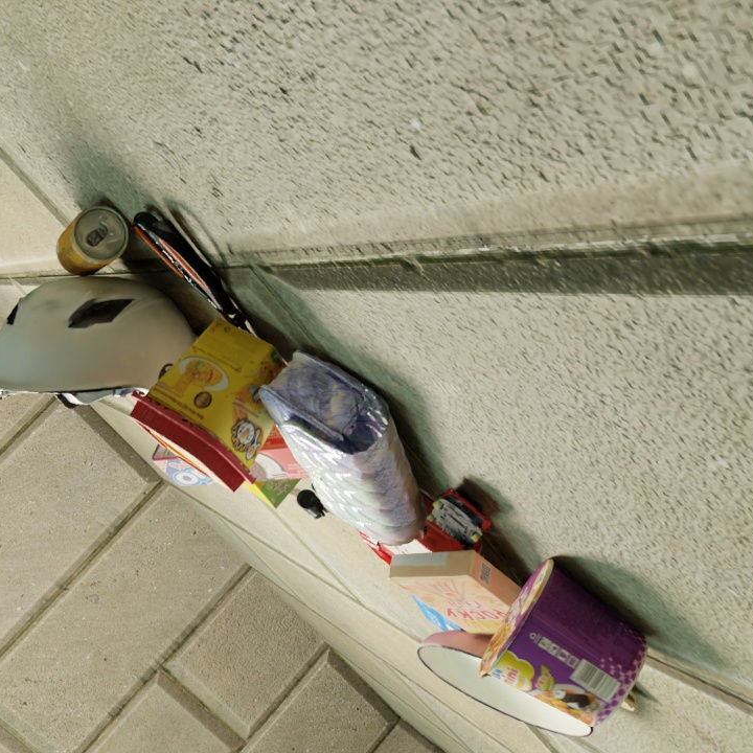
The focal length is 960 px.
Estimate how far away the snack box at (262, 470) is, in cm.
104.2
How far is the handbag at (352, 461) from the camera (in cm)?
86.3
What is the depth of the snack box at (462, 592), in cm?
89.3
